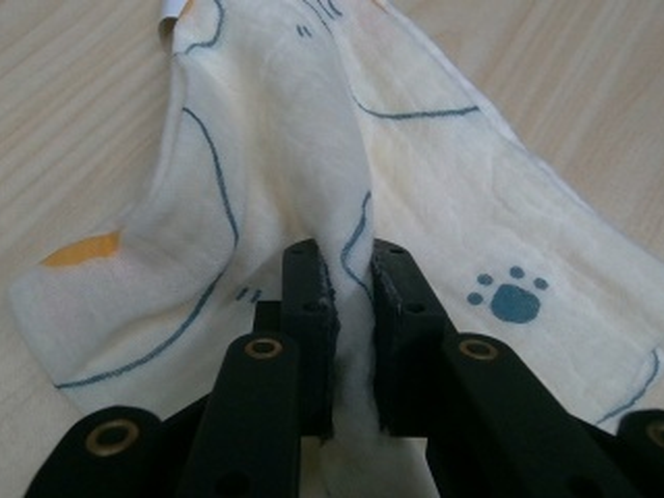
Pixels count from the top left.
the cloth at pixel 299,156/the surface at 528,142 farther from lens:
the surface at 528,142
